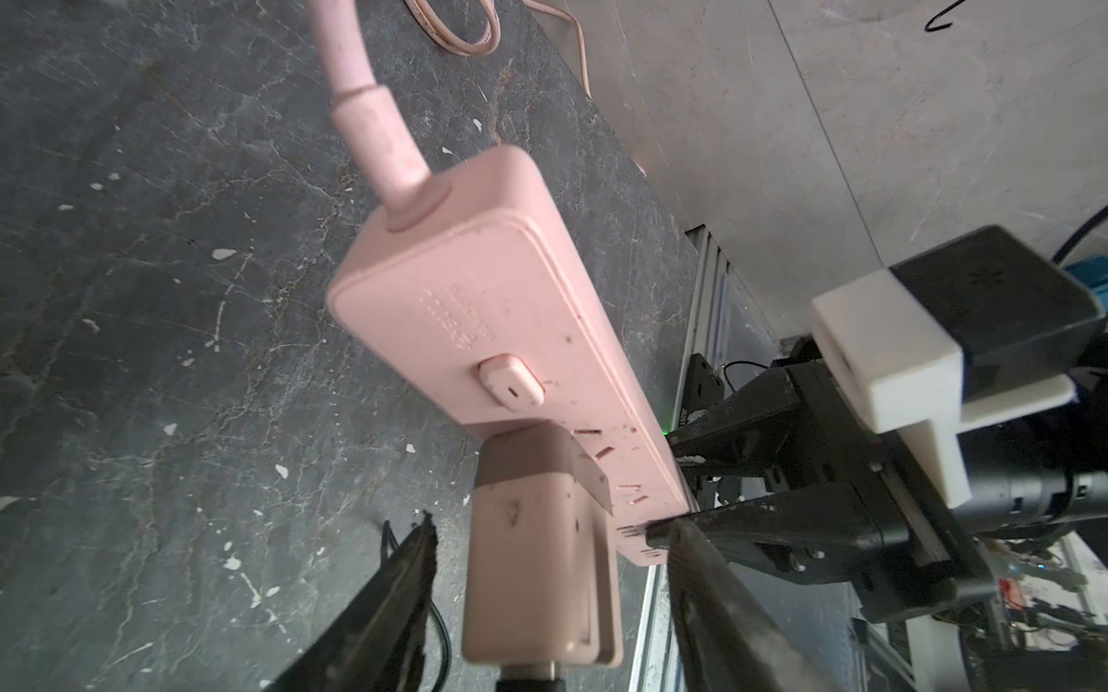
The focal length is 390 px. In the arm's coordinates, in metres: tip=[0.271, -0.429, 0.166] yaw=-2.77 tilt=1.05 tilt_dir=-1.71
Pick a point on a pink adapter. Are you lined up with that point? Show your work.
Pink adapter: pixel (540, 568)
Where the gripper would land, going straight down: (552, 549)
Gap right in the image ≈ -0.016 m
Gap up in the image ≈ -0.001 m
Image right, in the arm's axes = (cos(yaw), sin(yaw)) = (cos(-2.77), sin(-2.77)) = (-0.932, -0.363)
Image up, in the arm's axes = (-sin(yaw), cos(yaw)) = (0.363, -0.932)
Move = gap right · image right + gap up · image up = -0.016 · (-0.932, -0.363) + (-0.001) · (0.363, -0.932) = (0.015, 0.007) m
New position = tip + move = (0.271, -0.429) + (0.015, 0.007) = (0.286, -0.422) m
Length of the move = √(0.015² + 0.007²) = 0.017 m
Lined up (within 0.02 m)? 0.017 < 0.02, so yes
